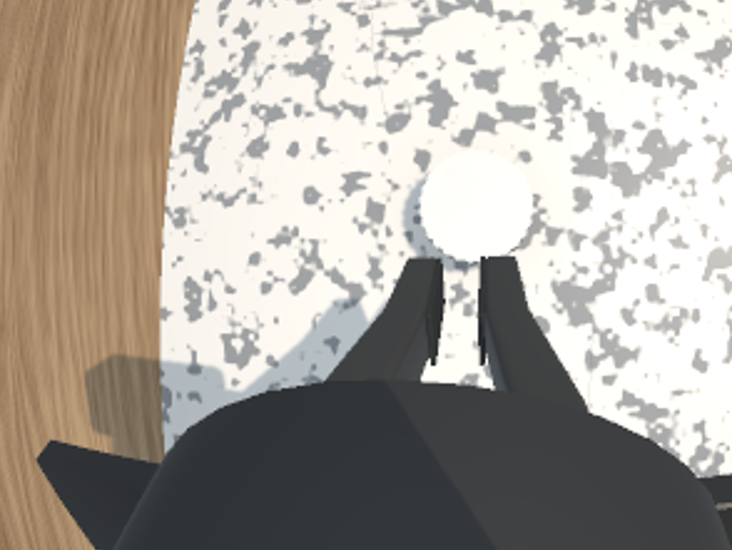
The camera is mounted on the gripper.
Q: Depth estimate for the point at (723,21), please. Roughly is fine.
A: 0.19 meters
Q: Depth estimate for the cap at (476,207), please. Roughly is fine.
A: 0.19 meters
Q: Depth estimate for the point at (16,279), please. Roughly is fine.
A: 0.25 meters
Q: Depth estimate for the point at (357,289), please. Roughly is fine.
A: 0.21 meters
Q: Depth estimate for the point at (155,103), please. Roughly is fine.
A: 0.24 meters
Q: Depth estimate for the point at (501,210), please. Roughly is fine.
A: 0.19 meters
